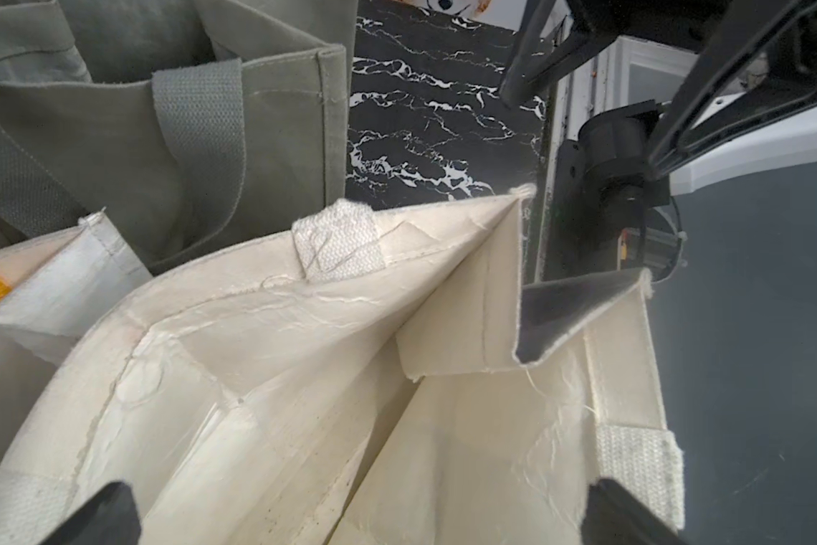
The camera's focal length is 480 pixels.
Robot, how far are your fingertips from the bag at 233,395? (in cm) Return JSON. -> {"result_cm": 24.3}
